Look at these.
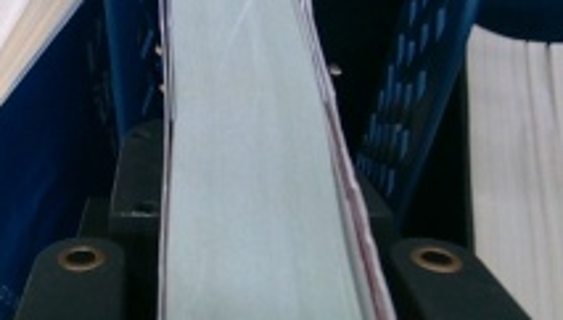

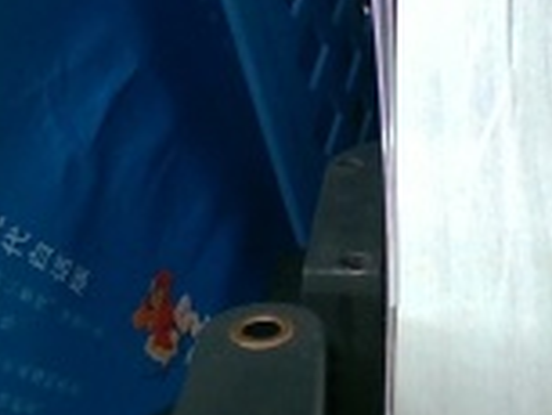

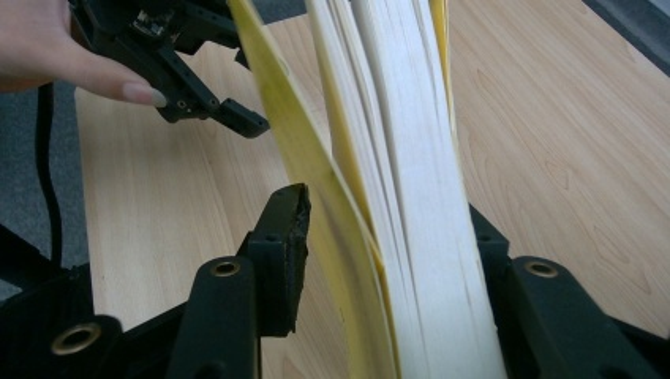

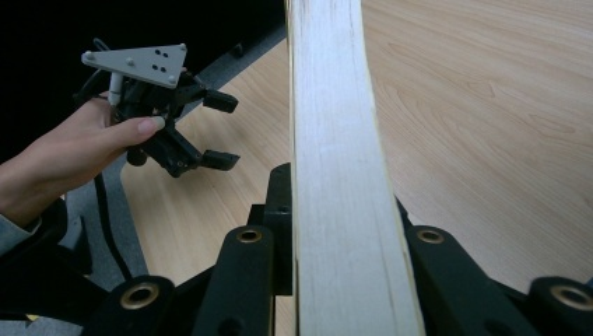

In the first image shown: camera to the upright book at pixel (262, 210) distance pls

7.7 centimeters

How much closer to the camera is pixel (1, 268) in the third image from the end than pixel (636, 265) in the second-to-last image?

13.2 centimeters

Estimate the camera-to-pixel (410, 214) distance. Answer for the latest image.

27.9 centimeters

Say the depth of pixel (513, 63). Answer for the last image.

32.2 centimeters

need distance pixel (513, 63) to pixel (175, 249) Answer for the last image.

42.8 centimeters

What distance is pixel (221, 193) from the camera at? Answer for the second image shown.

20.4 centimeters

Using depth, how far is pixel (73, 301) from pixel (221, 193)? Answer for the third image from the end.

5.4 centimeters

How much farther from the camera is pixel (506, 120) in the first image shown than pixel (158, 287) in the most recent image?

12.3 centimeters

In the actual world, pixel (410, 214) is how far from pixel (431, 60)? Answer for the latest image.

20.0 centimeters

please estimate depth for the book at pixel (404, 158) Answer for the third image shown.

7.2 centimeters

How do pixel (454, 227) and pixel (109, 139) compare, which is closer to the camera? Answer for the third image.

pixel (454, 227)

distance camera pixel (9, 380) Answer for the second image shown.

15.2 centimeters

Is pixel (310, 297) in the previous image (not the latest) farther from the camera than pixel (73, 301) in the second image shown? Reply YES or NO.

YES

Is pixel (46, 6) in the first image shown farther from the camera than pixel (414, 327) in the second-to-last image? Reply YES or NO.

YES

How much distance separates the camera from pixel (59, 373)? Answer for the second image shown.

16.3 centimeters

